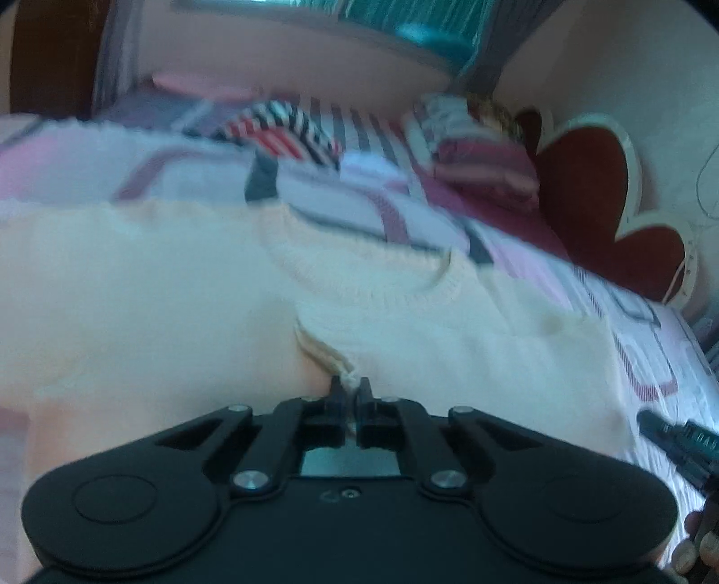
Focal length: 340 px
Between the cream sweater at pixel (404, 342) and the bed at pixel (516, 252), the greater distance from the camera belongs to the bed.
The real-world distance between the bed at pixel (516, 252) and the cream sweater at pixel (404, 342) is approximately 24.6 cm.
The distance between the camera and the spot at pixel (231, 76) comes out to 131.0 cm.
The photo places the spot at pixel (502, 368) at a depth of 21.6 cm.
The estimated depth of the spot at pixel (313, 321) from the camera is 18.7 cm.
